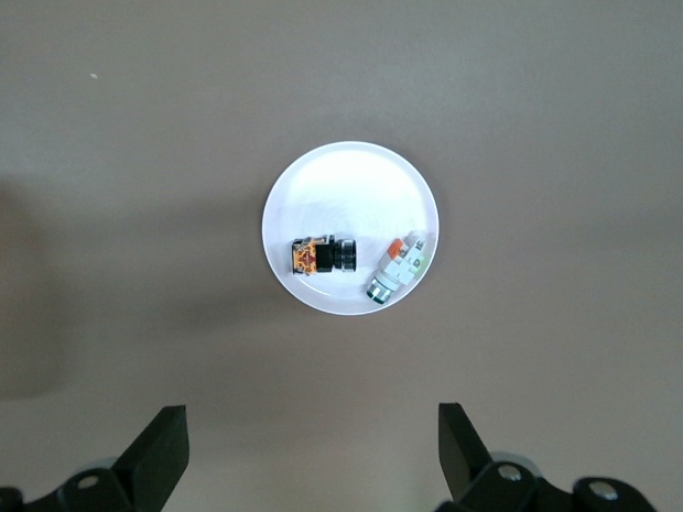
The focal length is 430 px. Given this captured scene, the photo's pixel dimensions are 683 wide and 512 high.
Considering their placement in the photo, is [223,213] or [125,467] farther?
[223,213]

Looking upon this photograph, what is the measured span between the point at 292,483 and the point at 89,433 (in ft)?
0.85

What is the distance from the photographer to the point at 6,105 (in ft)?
1.38

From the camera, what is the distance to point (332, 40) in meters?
0.41

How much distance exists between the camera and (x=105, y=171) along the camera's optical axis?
17.34 inches

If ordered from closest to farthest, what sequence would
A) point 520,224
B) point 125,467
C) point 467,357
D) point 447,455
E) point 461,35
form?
point 125,467
point 447,455
point 461,35
point 520,224
point 467,357

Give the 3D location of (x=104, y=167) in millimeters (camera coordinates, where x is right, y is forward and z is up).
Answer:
(-247, 439, 92)

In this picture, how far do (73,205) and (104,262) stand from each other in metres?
0.07

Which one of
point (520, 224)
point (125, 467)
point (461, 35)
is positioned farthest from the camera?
point (520, 224)

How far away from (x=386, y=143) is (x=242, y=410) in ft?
1.16

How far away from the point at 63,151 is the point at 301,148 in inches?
9.64

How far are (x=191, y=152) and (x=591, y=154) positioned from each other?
42.0 centimetres

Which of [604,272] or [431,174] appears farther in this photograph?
[604,272]

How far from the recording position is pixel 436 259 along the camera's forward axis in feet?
1.55

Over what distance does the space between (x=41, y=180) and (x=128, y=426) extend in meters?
0.30

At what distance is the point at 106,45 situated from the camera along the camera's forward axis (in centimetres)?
41.1

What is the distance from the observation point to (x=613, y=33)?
0.42m

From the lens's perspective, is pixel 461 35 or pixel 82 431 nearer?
pixel 461 35

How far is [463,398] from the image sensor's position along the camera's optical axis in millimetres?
518

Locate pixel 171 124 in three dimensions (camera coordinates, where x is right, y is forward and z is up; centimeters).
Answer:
(-17.3, 43.1, 13.3)

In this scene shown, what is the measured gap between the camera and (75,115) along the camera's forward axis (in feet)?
1.40

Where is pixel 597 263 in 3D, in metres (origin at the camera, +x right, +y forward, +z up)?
(0.290, 0.480, -0.009)

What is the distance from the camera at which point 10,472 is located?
52.6 cm
